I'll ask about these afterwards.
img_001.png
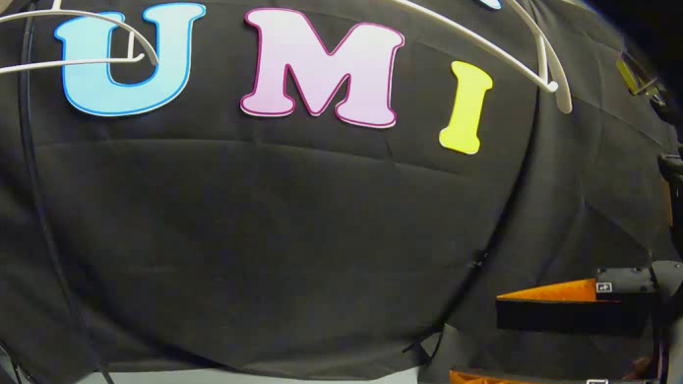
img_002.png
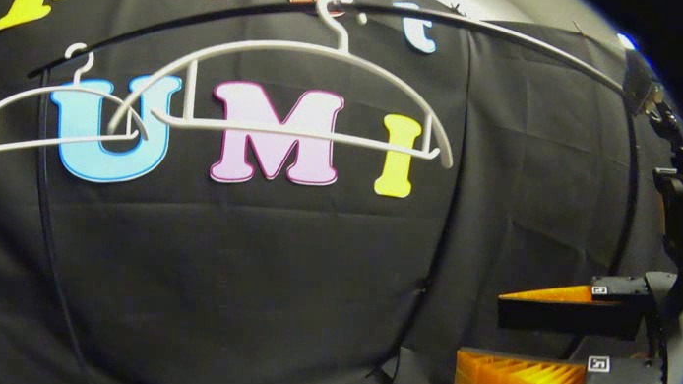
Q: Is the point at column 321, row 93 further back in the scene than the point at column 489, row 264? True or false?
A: false
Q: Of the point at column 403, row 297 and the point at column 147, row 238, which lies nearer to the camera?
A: the point at column 147, row 238
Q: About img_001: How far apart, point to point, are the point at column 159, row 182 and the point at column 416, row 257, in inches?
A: around 22.8 inches
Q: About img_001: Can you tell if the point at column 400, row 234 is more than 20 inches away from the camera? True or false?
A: true
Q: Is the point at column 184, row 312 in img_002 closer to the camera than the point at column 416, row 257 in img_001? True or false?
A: true
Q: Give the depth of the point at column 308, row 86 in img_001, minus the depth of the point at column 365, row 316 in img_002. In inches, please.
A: -10.4 inches
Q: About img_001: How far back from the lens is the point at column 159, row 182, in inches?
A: around 19.4 inches
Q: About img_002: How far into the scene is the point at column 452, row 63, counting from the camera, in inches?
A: around 31.6 inches
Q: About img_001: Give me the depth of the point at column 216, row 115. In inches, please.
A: around 19.3 inches
